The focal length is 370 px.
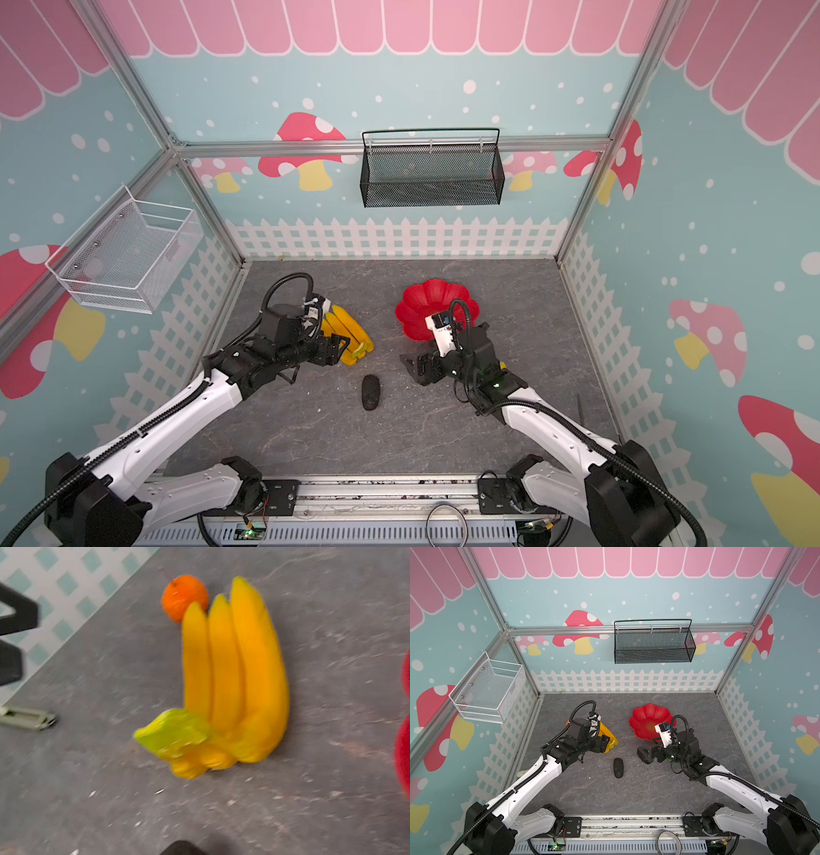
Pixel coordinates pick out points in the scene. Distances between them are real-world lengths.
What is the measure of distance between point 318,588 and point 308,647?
0.087 m

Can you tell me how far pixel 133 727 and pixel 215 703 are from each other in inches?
4.96

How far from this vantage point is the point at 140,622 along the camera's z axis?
1.895 ft

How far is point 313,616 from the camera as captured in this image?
1.347 feet

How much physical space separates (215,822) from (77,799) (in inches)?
6.91

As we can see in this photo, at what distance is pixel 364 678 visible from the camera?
1.080 feet

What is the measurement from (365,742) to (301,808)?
7.3cm

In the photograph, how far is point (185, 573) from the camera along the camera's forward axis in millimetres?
607

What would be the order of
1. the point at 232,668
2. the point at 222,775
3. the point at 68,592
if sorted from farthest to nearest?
the point at 68,592 > the point at 232,668 > the point at 222,775

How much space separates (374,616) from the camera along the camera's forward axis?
367 mm

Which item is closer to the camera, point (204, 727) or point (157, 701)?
point (204, 727)

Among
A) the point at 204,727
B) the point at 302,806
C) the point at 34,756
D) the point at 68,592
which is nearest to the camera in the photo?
the point at 204,727

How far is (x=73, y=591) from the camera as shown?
72.2 centimetres

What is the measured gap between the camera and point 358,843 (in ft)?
0.813

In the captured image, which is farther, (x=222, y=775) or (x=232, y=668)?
(x=232, y=668)

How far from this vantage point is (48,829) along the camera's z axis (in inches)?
15.93

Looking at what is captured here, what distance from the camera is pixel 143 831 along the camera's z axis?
0.345 meters

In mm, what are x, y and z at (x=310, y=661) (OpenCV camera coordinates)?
(109, -37, 374)

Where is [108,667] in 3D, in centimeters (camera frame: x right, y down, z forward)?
(-13.2, -4.2, 54.5)

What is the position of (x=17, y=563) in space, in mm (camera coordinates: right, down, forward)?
(-300, -206, 658)

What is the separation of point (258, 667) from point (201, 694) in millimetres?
64

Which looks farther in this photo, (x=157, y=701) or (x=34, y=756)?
(x=34, y=756)

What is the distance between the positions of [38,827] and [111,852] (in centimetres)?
11.3
